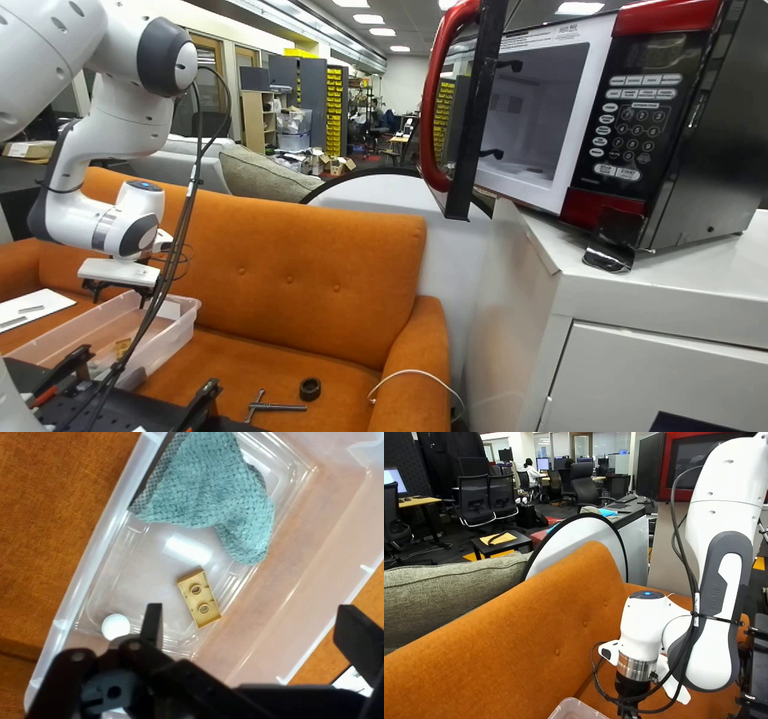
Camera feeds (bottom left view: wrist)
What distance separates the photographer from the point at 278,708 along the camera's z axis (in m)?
0.087

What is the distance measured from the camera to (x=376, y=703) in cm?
7.8

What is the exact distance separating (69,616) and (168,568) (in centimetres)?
16.9

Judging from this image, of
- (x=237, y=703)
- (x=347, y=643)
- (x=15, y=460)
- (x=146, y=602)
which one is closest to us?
(x=237, y=703)

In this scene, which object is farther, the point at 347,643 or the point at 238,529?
the point at 238,529

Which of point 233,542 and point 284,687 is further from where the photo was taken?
point 233,542

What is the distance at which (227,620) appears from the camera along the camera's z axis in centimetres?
46.2

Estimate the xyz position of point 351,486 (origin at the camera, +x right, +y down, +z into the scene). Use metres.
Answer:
(0.186, -0.105, 0.373)

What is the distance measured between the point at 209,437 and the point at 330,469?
0.170 meters

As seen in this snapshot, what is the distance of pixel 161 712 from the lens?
3.79 inches

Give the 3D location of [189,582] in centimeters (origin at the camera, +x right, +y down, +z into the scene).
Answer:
(-0.4, 0.9, 43.0)

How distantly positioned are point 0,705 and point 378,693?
1.278 feet

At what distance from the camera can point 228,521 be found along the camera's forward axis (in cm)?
34.6

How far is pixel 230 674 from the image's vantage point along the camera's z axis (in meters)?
0.436

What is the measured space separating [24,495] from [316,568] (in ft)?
1.113

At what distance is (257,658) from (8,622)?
1.040 feet

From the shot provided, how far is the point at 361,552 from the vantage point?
1.160 feet

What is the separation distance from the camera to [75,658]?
0.104 m

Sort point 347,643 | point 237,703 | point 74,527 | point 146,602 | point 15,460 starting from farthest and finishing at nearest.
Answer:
1. point 146,602
2. point 74,527
3. point 15,460
4. point 347,643
5. point 237,703

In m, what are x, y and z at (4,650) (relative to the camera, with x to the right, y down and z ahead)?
(-0.242, 0.097, 0.409)

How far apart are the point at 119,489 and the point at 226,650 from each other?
29.4 cm

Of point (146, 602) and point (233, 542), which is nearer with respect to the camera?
point (233, 542)

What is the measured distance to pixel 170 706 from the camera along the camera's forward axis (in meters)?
0.095
